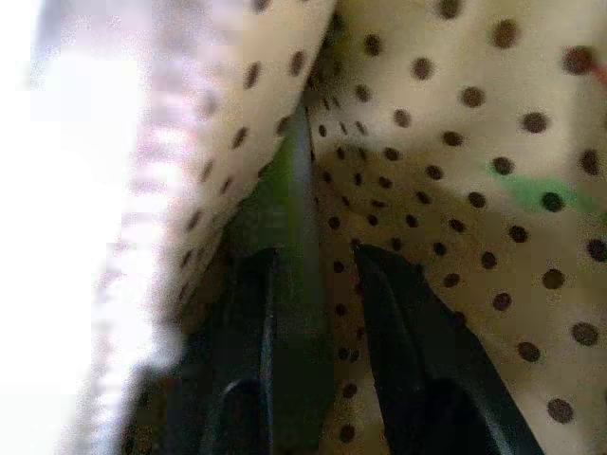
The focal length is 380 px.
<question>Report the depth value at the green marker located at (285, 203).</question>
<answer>I'd say 4.0 inches.</answer>
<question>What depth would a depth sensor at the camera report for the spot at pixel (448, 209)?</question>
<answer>It's roughly 3.4 inches from the lens.</answer>
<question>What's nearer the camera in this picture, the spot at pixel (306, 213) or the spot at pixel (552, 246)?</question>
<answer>The spot at pixel (552, 246) sits closer.</answer>
